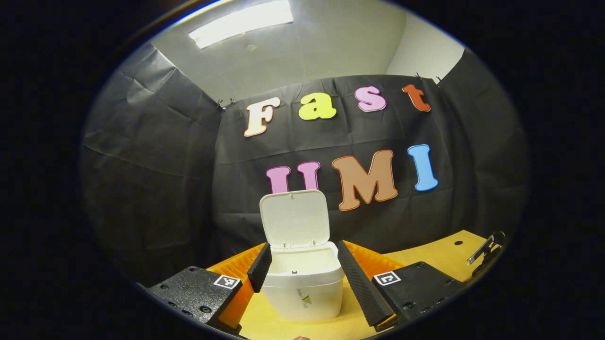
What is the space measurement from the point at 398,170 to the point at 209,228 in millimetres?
1181

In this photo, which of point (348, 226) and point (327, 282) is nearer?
point (327, 282)

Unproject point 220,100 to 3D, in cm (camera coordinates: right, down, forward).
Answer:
(-70.8, -70.4, 102.4)

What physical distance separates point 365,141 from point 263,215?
0.669 metres

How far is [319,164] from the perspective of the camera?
801 millimetres

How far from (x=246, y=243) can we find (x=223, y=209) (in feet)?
0.940

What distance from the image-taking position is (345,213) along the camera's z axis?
2.447 ft

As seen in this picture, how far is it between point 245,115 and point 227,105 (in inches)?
11.94

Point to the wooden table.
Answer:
(439, 257)

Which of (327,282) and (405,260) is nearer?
(327,282)

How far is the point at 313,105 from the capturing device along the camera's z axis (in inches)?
35.25

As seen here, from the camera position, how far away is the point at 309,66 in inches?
60.36

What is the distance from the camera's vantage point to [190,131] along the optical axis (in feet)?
2.243

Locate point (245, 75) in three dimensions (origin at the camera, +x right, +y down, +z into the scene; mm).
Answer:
(-756, -1443, 1480)

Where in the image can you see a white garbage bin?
(302, 293)

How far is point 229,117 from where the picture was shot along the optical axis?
1.015 meters

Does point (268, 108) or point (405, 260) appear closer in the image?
point (405, 260)

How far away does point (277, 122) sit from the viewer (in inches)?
36.29

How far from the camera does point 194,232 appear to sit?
609 mm
